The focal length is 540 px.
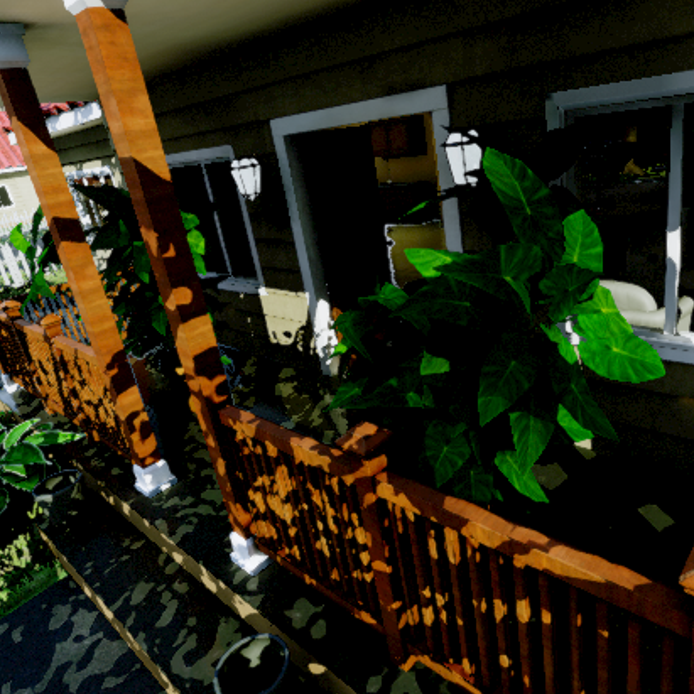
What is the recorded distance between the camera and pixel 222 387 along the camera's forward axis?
103 inches

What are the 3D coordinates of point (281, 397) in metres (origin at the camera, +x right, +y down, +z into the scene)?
(-0.55, 0.44, 4.81)

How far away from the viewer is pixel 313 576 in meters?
2.55

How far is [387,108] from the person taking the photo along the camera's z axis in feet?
11.3

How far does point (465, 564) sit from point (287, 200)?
10.3 feet

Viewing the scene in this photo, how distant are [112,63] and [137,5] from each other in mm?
980

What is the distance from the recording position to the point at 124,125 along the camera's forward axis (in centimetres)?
215

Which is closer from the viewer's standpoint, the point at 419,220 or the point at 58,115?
the point at 58,115

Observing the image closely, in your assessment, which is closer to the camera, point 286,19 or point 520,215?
point 520,215

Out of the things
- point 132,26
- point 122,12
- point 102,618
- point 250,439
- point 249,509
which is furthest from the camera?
point 102,618

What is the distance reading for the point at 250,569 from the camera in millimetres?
2880

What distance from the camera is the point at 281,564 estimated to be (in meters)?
2.75

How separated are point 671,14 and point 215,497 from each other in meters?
3.59

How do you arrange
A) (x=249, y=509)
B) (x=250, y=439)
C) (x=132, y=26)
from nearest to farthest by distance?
1. (x=250, y=439)
2. (x=249, y=509)
3. (x=132, y=26)

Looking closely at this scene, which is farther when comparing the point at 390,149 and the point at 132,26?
the point at 390,149

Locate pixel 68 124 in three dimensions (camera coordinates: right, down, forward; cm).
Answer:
(-402, -327, 829)

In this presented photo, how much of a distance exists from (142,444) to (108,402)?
1.56ft

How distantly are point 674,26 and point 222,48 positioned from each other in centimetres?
322

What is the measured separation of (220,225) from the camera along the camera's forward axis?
556 centimetres

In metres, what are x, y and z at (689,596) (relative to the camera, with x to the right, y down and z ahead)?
(0.80, 0.58, 1.20)

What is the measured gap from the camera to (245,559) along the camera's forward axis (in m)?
2.93

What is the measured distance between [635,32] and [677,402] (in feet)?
6.12

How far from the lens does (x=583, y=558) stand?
1.37 m
